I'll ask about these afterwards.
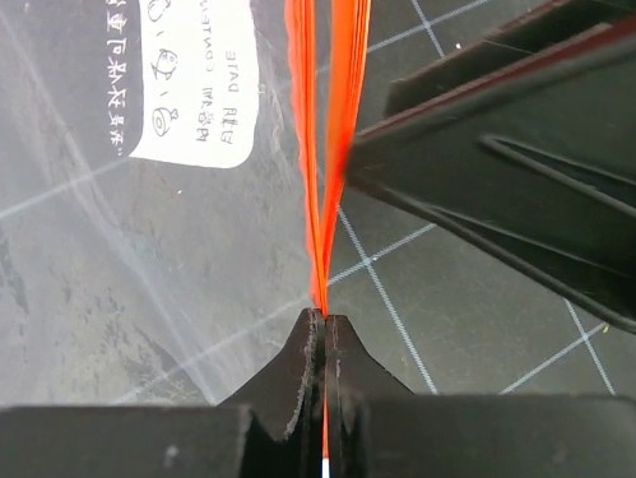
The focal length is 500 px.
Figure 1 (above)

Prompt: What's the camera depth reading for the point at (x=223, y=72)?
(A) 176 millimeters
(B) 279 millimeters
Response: (B)

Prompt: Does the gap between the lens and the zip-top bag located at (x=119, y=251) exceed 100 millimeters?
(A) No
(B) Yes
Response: (B)

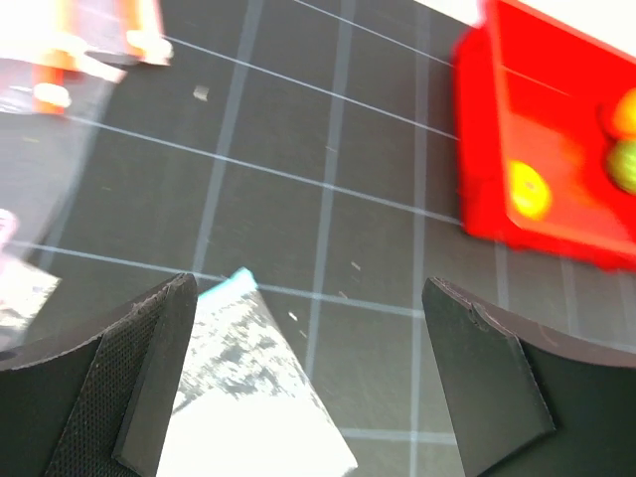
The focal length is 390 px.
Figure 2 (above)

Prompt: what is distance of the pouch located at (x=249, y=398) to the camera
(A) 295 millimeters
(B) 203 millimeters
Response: (A)

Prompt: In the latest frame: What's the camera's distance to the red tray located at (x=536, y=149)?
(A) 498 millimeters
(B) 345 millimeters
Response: (A)

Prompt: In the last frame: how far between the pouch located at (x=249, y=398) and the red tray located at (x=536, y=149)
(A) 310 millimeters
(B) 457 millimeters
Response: (B)

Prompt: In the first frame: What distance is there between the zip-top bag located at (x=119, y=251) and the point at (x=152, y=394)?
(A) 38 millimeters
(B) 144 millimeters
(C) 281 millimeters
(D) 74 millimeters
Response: (D)

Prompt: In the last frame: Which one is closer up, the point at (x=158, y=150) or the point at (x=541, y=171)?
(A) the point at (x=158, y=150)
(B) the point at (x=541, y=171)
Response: (A)

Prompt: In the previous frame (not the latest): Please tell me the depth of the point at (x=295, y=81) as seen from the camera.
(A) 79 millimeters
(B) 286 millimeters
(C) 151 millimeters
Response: (B)

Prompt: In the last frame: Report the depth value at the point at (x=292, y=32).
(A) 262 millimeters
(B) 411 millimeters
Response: (B)

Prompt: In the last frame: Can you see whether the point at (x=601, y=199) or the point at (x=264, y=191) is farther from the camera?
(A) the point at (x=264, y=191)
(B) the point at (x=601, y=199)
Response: (B)

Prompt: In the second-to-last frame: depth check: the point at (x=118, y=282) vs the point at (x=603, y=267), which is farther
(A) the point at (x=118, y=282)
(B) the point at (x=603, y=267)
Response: (A)

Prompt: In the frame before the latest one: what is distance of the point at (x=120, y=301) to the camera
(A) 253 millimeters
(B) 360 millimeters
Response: (A)

